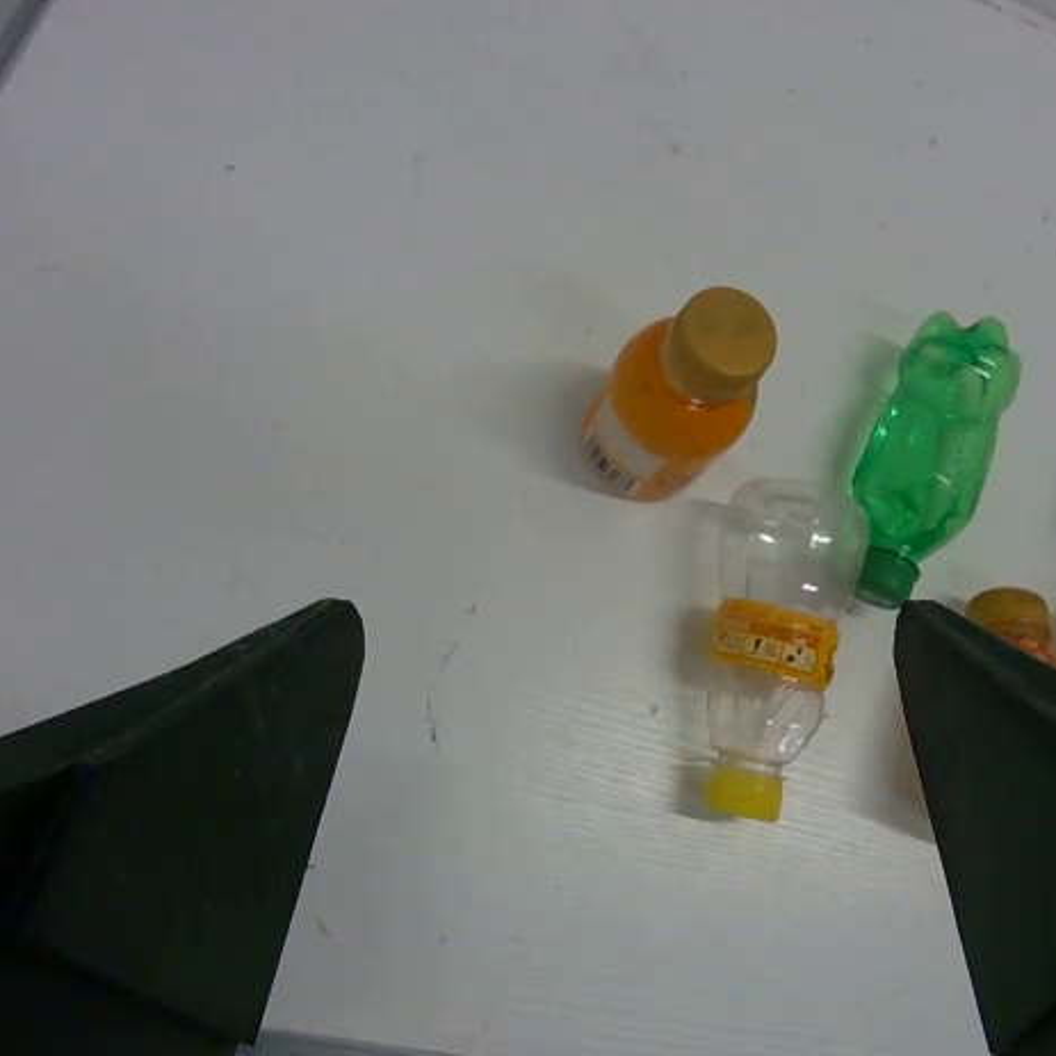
A crop window is centered on the yellow cap near (737, 792). To re-center it on the slim green plastic bottle near (920, 473), which way should it slide, right or left? right
If the arm on the image's left takes whichever of the two is further left, which does it take, the yellow cap near (737, 792) or the slim green plastic bottle near (920, 473)? the yellow cap
